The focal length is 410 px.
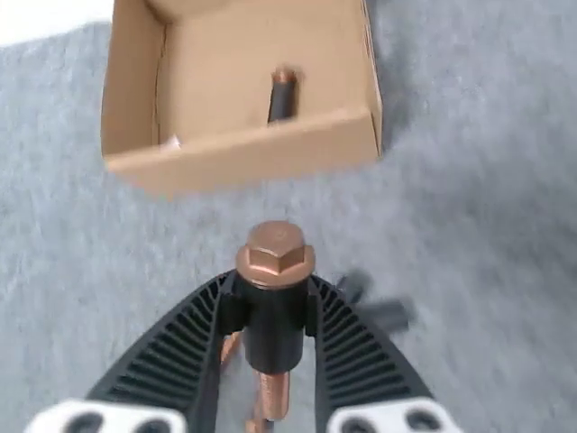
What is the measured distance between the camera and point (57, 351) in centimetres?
32.0

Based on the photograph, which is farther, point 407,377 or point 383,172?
point 383,172

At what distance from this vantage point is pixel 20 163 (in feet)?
1.29

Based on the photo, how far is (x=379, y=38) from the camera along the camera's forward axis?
329mm

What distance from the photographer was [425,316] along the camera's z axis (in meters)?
0.26

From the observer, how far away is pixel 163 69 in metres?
0.38

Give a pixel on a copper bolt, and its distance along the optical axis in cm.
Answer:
(275,253), 10.2 cm

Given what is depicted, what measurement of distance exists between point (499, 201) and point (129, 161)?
0.25 m

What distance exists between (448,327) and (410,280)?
36mm

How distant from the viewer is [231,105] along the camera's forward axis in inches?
13.59

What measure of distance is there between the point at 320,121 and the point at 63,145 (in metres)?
0.28

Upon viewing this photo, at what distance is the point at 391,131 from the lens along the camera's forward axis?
0.30 metres

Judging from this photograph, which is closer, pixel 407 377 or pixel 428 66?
pixel 407 377

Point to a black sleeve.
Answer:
(271,335)

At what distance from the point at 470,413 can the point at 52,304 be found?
0.32 metres

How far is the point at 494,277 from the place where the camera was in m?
0.25

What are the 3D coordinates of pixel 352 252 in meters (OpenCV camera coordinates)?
(0.038, 0.025, 0.282)

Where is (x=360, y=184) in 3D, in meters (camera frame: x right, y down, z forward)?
(0.046, -0.024, 0.296)

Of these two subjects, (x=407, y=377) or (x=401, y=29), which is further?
(x=401, y=29)
